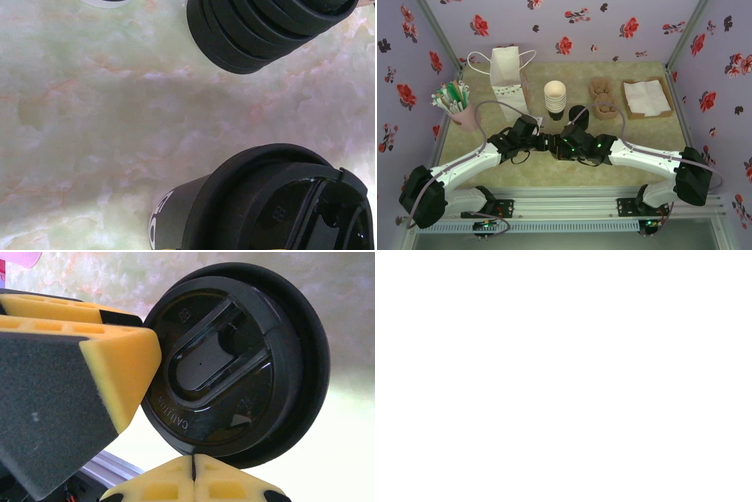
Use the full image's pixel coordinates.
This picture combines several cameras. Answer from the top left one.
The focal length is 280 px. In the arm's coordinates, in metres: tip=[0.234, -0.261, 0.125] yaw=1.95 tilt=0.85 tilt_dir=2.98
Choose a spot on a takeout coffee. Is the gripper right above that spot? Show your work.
Takeout coffee: pixel (277, 230)
Where the gripper would land: (223, 245)
Gap right in the picture ≈ 0.017 m
Gap up in the picture ≈ 0.005 m
Picture right, in the arm's axes = (cos(yaw), sin(yaw)) = (cos(1.95), sin(1.95)) = (-0.370, 0.929)
Picture up, in the arm's axes = (-sin(yaw), cos(yaw)) = (-0.929, -0.370)
Move = gap right · picture right + gap up · picture up = 0.017 · (-0.370, 0.929) + 0.005 · (-0.929, -0.370) = (-0.011, 0.014) m
Target = tip + move = (0.234, -0.261) + (-0.011, 0.014) = (0.223, -0.247) m
Distance to move = √((-0.011)² + 0.014²) = 0.018 m
Lined up (within 0.02 m)? 0.018 < 0.02, so yes
